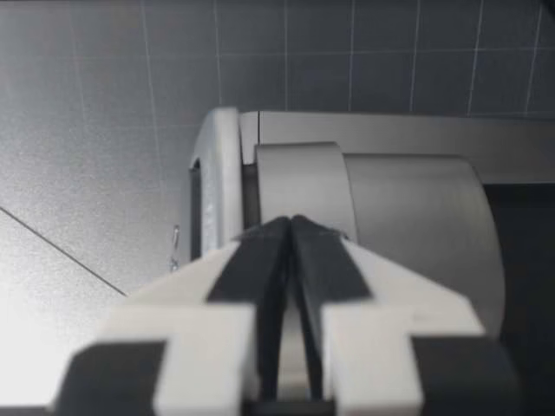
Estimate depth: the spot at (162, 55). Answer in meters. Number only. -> 0.445
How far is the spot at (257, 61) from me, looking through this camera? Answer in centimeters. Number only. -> 46.9
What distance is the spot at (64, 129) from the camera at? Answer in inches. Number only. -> 17.6
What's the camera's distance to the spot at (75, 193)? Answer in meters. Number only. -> 0.463
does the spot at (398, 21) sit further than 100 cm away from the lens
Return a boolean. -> False
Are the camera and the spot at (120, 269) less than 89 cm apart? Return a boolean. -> True
